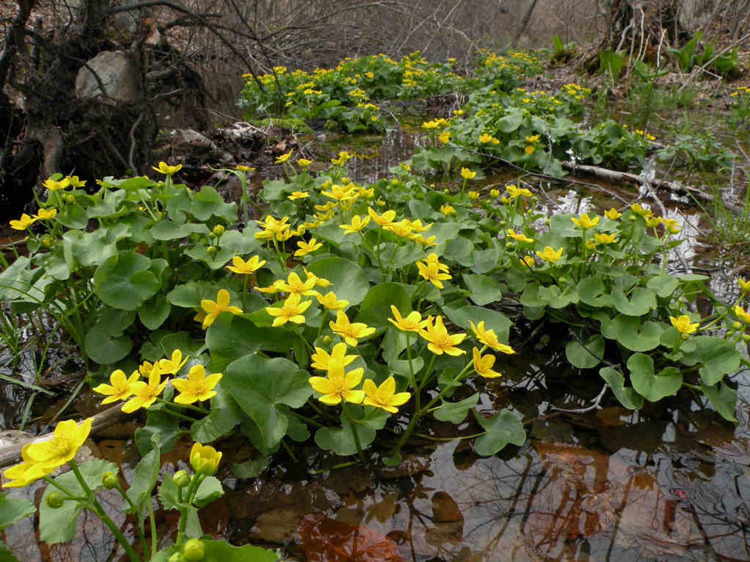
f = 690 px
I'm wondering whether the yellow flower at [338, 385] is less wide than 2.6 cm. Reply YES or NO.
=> NO
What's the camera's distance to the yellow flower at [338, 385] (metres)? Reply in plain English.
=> The z-distance from the camera to the yellow flower at [338, 385] is 0.496 m.
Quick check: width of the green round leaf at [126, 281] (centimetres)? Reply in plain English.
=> The width of the green round leaf at [126, 281] is 6.1 cm.
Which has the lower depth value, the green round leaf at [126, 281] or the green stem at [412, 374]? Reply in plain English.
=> Of the green round leaf at [126, 281] and the green stem at [412, 374], the lower depth value goes to the green stem.
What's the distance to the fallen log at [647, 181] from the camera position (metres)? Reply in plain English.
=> The fallen log at [647, 181] appears at a camera distance of 1.247 m.
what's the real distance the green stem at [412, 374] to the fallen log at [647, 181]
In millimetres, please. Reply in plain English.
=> The distance separating the green stem at [412, 374] and the fallen log at [647, 181] is roughly 868 mm.
